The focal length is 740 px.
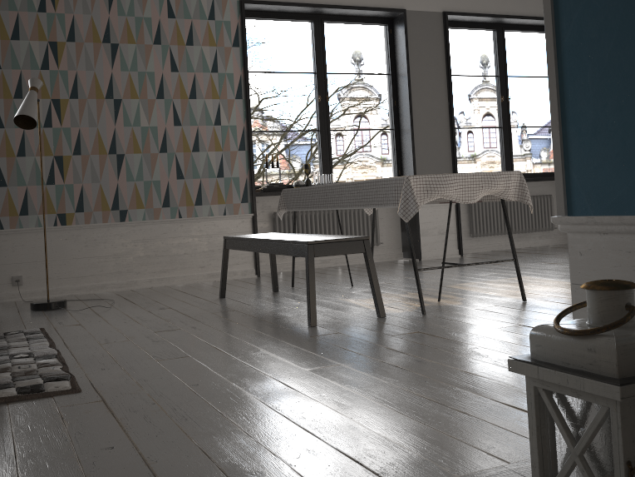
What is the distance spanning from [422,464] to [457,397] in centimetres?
63

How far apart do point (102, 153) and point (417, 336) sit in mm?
3836

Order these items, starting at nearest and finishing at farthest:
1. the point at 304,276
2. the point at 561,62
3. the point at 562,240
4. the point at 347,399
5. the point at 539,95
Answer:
the point at 561,62 < the point at 347,399 < the point at 304,276 < the point at 562,240 < the point at 539,95

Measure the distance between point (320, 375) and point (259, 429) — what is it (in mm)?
665

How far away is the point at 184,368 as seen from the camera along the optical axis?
3.14 metres

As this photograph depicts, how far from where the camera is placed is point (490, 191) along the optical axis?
4407 millimetres

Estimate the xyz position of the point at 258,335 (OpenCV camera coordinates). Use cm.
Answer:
(-31, 50, 381)

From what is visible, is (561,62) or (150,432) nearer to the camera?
(561,62)

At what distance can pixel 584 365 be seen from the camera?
54.8 inches

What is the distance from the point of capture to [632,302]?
1.44 metres

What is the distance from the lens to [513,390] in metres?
2.51

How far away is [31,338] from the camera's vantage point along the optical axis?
4019 millimetres

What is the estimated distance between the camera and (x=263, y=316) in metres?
4.45

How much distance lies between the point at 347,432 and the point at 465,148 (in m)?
44.5

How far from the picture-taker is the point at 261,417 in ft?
7.75

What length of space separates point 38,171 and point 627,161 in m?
5.43

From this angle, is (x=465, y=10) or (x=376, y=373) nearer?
(x=376, y=373)

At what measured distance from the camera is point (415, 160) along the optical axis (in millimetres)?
7677

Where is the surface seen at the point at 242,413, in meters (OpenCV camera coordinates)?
(-0.24, 0.56, 2.42)

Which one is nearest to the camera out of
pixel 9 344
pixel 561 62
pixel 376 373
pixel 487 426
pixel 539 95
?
pixel 561 62

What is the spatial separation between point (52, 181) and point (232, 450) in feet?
15.4

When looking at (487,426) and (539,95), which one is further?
(539,95)

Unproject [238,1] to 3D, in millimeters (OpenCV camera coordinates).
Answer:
(-745, -2247, 6828)
